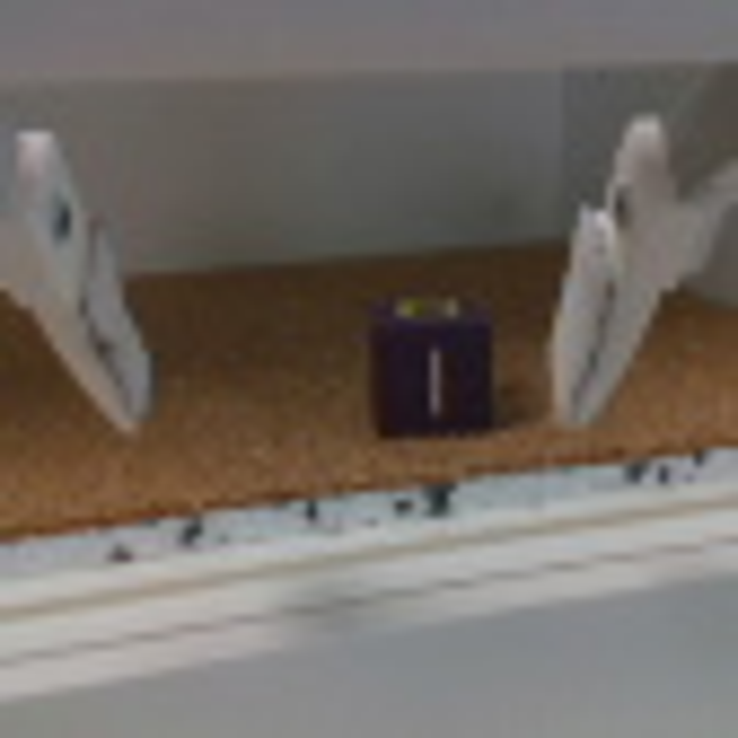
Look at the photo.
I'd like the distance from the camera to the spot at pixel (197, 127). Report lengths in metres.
About 0.489 metres
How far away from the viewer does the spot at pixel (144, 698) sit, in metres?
About 0.183 metres
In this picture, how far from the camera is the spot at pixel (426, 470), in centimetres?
About 24.5 centimetres
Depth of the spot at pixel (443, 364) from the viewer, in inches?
About 10.2 inches
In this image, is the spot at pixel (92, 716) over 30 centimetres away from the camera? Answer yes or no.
No
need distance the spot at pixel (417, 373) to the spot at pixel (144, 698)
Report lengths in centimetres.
About 11.4 centimetres
